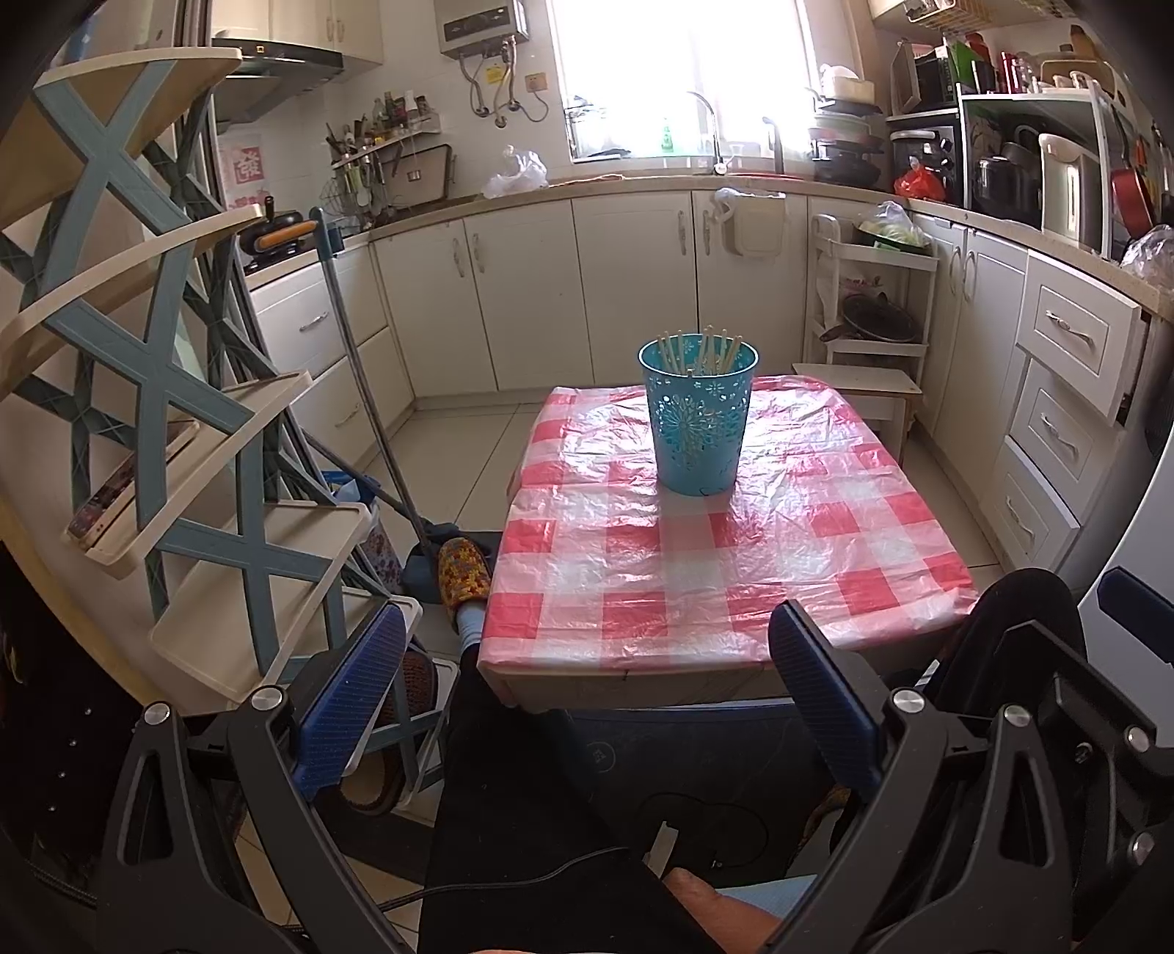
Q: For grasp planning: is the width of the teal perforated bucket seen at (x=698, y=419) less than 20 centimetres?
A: yes
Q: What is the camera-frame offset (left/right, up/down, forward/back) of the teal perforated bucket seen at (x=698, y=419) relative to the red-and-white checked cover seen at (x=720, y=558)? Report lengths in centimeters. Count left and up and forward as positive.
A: 1.9, 14.2, 1.8
